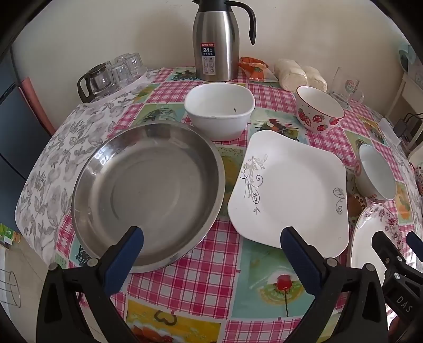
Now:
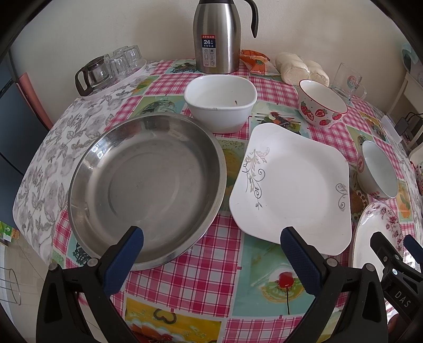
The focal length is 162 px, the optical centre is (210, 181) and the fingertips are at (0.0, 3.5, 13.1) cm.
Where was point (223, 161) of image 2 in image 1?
[222, 168]
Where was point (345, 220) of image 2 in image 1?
[342, 223]
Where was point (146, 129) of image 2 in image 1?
[148, 137]
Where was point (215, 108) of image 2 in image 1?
[214, 117]
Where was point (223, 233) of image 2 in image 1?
[222, 237]
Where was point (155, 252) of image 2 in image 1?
[155, 255]
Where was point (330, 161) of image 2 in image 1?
[327, 166]
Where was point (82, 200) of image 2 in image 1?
[86, 205]
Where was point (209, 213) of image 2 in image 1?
[209, 217]
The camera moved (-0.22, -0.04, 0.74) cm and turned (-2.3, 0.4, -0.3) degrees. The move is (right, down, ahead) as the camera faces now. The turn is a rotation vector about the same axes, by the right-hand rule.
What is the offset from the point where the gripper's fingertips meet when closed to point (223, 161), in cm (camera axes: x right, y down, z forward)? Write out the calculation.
Match in image 1: (222, 168)
Lens distortion: small
With the camera's turn undone = (222, 168) rotated by (2.3, -0.4, 0.3) degrees = (221, 161)
Disparity in x = 221 - 223 = -2 px, too small to triangulate
Depth ≈ 18.9 cm
Right of the camera = (x - centre x) * depth / focal length = (223 - 210) * 18.9 / 162 = 1.5 cm
Down from the camera = (y - centre y) * depth / focal length = (161 - 181) * 18.9 / 162 = -2.3 cm
Offset = (right, down, depth) - fingertips = (1.5, -2.3, 18.9) - (0.0, 3.5, 13.1) = (1.5, -5.8, 5.8) cm
Would the fingertips close on that exact spot? no
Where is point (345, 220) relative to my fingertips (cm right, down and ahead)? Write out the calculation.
Match in image 1: (342, 223)
Lens distortion: too large to triangulate
Depth ≈ 15.3 cm
Right of the camera ≈ 17.6 cm
Down from the camera ≈ 5.1 cm
Offset = (right, down, depth) - fingertips = (17.6, 5.1, 15.3) - (0.0, 3.5, 13.1) = (17.6, 1.6, 2.2) cm
Would the fingertips close on that exact spot? no
